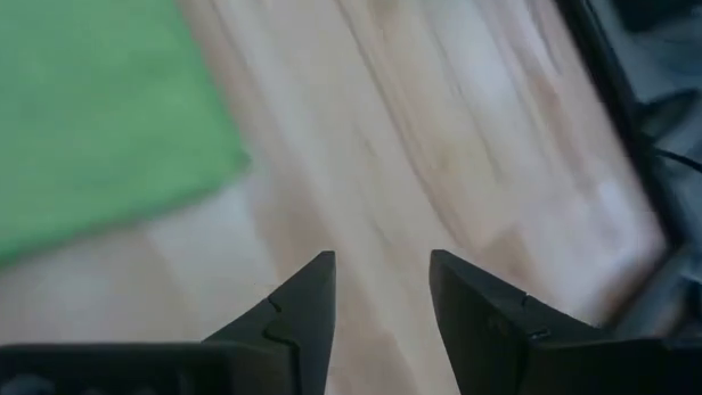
Give the depth of pixel (308, 211) relative to the camera.
around 20.2 cm

I want to know how far pixel (315, 253) is from the camera.
around 19.9 cm

Depth reading at pixel (393, 29)?
around 25.9 cm

Distance from camera to pixel (125, 64) minus distance to pixel (481, 371): what is it?
around 10.0 cm

For pixel (406, 171) and pixel (565, 130), whose distance to the camera is larger?
pixel (565, 130)

